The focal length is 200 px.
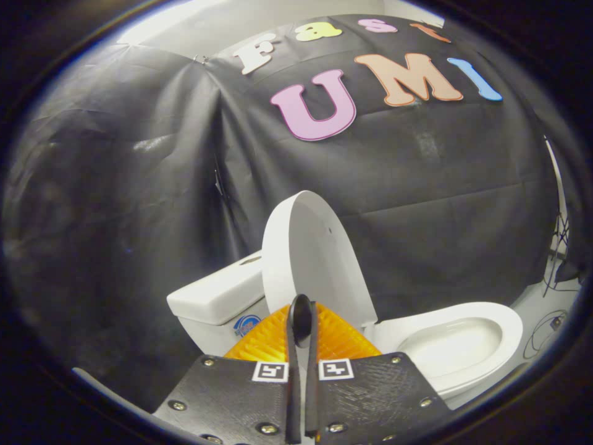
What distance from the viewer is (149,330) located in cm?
34.4

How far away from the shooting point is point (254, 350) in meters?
0.080

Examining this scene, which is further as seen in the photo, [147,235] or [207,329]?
[147,235]

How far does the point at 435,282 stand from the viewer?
568mm

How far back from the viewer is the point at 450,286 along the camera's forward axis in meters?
0.543

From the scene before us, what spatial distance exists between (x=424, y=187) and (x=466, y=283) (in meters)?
0.436

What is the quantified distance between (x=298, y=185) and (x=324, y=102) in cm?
38.4

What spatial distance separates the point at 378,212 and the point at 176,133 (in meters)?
0.764

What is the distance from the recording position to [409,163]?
557mm

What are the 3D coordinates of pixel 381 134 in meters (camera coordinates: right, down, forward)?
(0.280, -0.342, 0.576)

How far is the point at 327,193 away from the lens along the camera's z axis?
0.693 metres

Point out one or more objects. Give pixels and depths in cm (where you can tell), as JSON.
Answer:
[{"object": "seat ring", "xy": [505, 324]}, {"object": "bowl", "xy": [450, 348], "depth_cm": 26.9}, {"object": "tank", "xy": [214, 293], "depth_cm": 17.8}]

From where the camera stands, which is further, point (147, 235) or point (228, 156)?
point (228, 156)

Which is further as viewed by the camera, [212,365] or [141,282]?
[141,282]

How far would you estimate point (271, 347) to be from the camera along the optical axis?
8.3 cm

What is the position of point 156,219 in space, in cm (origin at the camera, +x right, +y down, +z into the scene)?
(-39.2, -1.3, 47.0)

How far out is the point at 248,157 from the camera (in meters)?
0.706

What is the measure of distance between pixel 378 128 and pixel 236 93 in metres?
0.662
